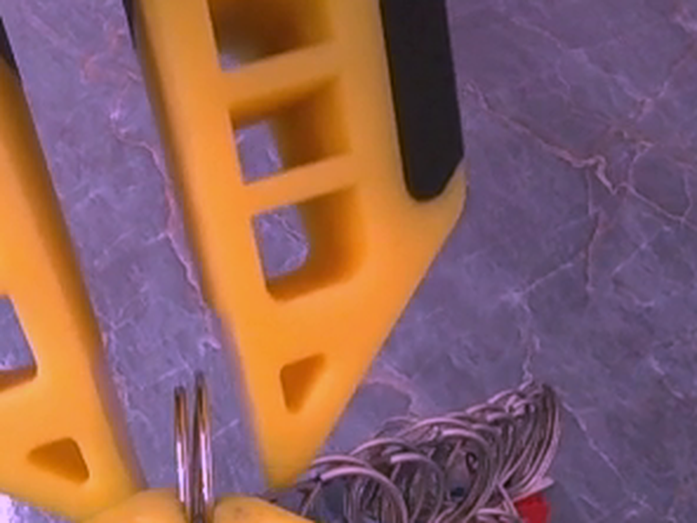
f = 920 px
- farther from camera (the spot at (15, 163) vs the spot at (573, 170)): The spot at (573, 170).
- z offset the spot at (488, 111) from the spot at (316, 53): 8.7 in.
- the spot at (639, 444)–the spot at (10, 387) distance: 7.6 in.
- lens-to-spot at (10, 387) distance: 3.4 in.
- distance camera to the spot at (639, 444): 9.7 in.
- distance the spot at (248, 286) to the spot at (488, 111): 9.0 in.
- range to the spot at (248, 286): 3.5 in.
